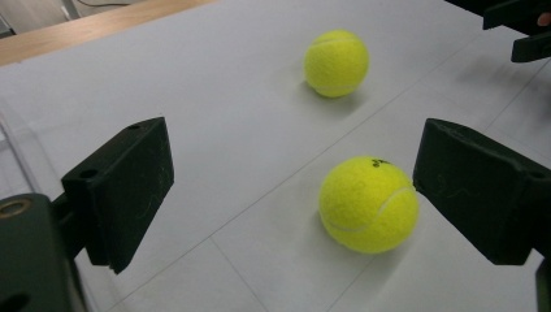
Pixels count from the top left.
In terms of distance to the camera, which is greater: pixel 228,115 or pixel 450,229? Looks like pixel 228,115.
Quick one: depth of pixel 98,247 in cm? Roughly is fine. I'd say 7 centimetres.
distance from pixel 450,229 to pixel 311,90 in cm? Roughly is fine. About 19 centimetres, straight-line.
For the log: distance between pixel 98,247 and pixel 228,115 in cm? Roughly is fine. I get 23 centimetres.
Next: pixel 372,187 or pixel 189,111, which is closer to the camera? That would be pixel 372,187.
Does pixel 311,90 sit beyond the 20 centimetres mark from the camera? yes
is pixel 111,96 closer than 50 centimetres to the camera yes
